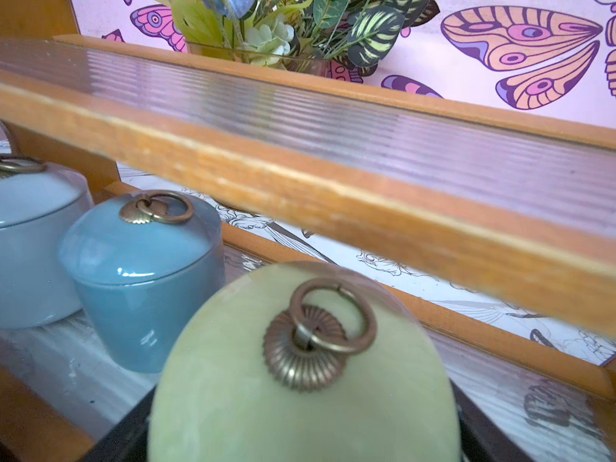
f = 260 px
Depth to the blue canister seen at x=144, y=272, please. Roughly is fine. Tell me briefly.
Answer: Estimated at 119 mm.
Quick check: how far is the spot at pixel x=515, y=376 from the spot at pixel x=18, y=243? Roughly is fine. Tell me briefly.
Answer: Somewhere around 331 mm.
Give the pixel coordinates of the yellow-green canister.
Answer: x=300, y=400
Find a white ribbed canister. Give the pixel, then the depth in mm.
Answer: I don't see any white ribbed canister in this image.
Next: the spot at pixel x=57, y=341 or the spot at pixel x=466, y=313, which is closer to the camera? Tell me briefly.
Answer: Closer: the spot at pixel x=57, y=341
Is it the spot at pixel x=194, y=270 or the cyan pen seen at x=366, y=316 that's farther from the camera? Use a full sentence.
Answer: I don't see the cyan pen anywhere in the frame.
